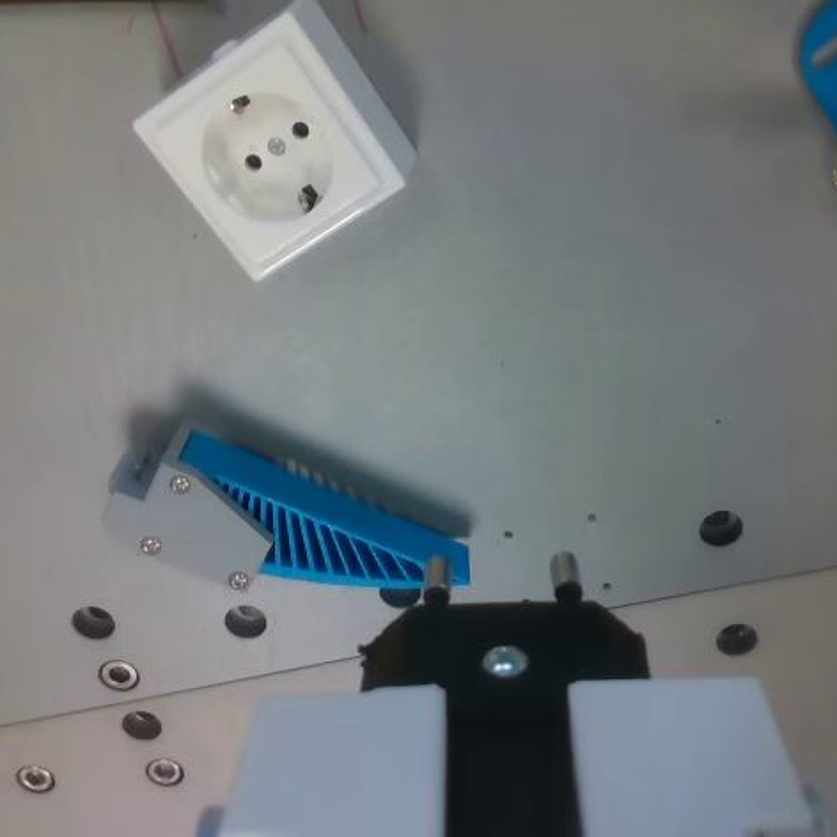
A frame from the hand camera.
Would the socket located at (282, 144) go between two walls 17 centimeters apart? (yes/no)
yes

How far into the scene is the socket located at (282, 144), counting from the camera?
around 34.5 centimeters

